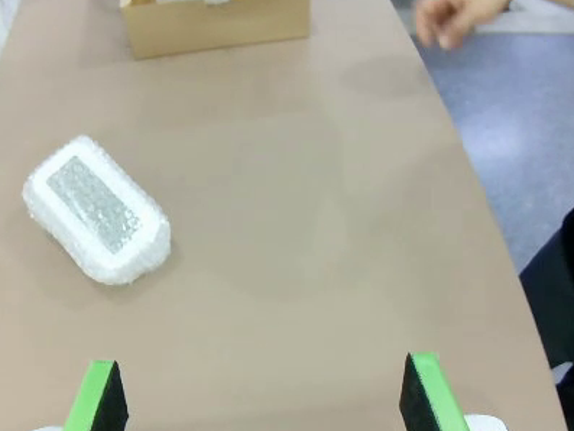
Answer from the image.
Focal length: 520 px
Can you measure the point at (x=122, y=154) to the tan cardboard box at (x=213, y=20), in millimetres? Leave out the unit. 213
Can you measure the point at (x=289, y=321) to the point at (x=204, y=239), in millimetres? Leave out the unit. 120
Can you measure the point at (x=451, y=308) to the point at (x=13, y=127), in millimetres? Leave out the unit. 558
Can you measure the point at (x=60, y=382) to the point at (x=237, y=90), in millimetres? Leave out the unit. 394
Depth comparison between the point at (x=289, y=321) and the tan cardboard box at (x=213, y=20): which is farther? tan cardboard box at (x=213, y=20)
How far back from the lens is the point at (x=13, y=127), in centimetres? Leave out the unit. 61
